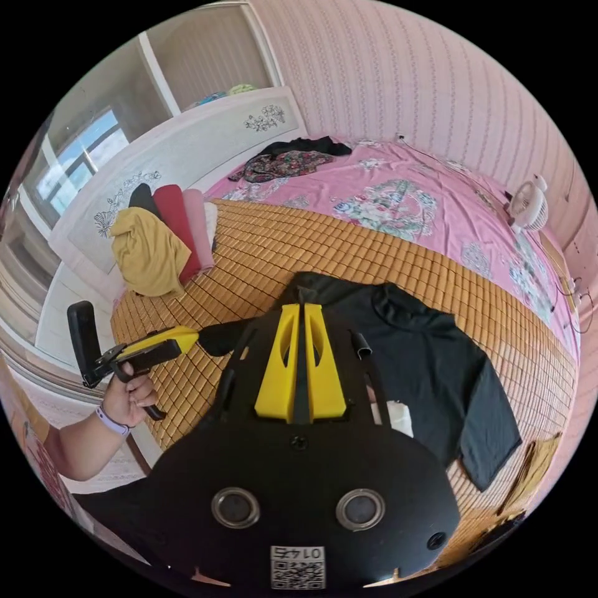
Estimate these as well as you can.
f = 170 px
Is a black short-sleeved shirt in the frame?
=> Yes
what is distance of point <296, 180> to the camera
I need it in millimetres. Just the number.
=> 706
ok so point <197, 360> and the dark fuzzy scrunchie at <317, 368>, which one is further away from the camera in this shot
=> Not in the image
